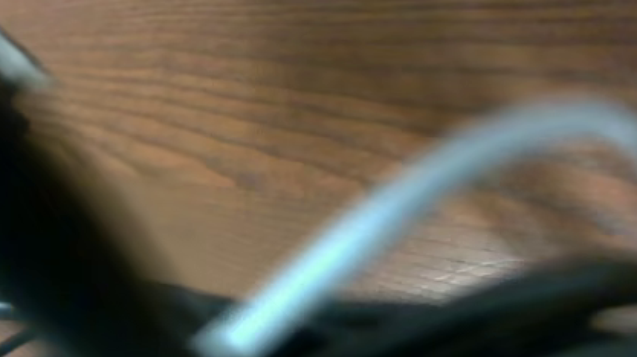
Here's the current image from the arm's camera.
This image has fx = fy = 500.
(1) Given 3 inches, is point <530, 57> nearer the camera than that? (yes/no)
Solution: No
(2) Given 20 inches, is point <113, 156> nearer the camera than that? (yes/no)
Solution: Yes
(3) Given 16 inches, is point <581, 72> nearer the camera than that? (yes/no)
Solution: Yes
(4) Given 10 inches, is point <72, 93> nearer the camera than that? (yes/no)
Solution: No
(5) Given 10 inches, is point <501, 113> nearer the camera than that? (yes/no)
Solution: Yes
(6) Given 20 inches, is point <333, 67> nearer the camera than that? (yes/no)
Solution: Yes
